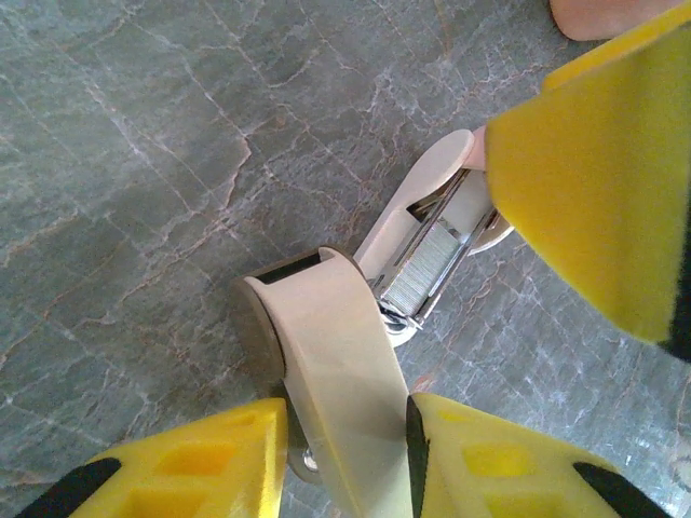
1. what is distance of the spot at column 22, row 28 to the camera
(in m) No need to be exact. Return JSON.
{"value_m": 0.08}
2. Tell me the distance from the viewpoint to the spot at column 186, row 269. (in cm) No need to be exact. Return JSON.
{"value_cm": 10}
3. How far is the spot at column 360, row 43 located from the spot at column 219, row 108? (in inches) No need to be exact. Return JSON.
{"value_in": 2}
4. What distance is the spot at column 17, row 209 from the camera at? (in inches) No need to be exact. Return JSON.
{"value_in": 3}
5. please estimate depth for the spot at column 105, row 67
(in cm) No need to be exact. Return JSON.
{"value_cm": 9}
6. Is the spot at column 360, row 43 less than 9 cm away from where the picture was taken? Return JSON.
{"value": false}
